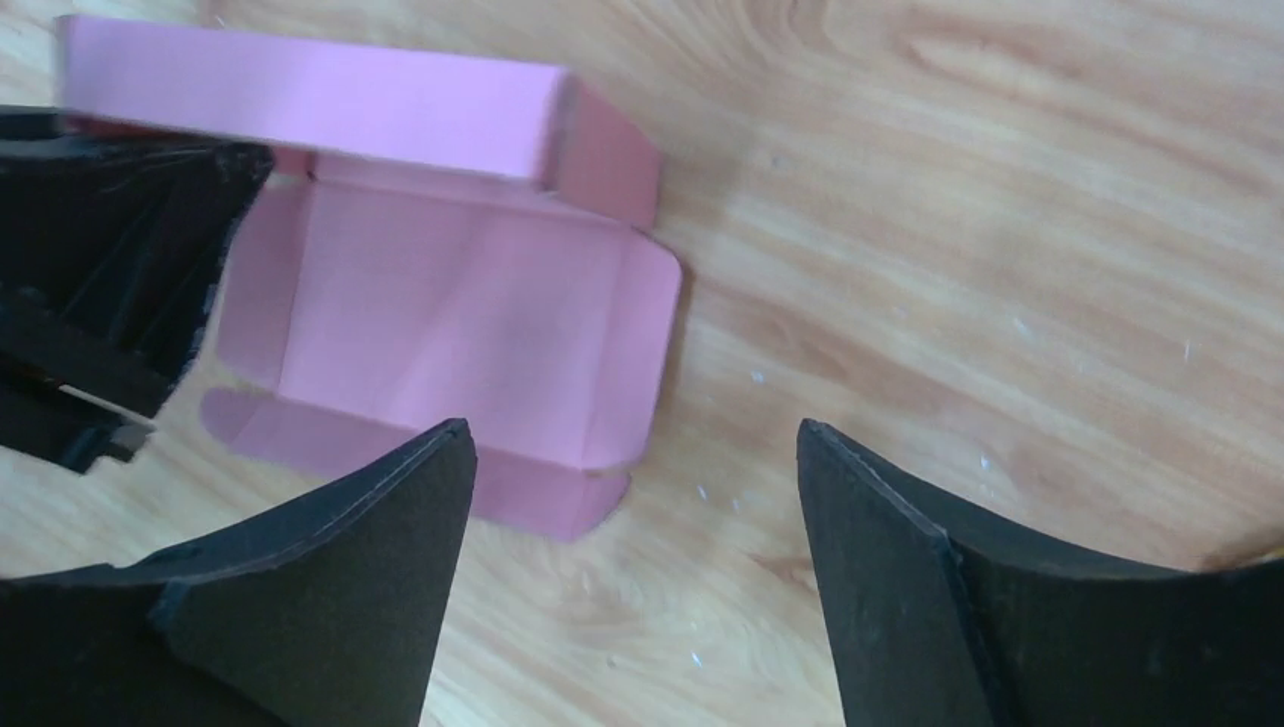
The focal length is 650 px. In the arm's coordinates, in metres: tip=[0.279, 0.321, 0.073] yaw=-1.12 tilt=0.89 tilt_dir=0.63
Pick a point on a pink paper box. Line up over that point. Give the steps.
Pink paper box: pixel (451, 287)
Going straight down, the gripper lands at: (659, 414)
Gap right in the image ≈ -0.070 m
Gap up in the image ≈ 0.043 m
Image right, in the arm's axes = (cos(yaw), sin(yaw)) = (cos(-1.12), sin(-1.12)) = (0.436, -0.900)
Image up, in the arm's axes = (-sin(yaw), cos(yaw)) = (0.900, 0.436)
Move = gap right × image right + gap up × image up = -0.070 × (0.436, -0.900) + 0.043 × (0.900, 0.436) = (0.008, 0.082) m
New position = tip + move = (0.279, 0.321) + (0.008, 0.082) = (0.287, 0.403) m
Length of the move = √(0.008² + 0.082²) = 0.082 m
Lined up before the move (within 0.02 m)? 0.082 ≥ 0.02, so no
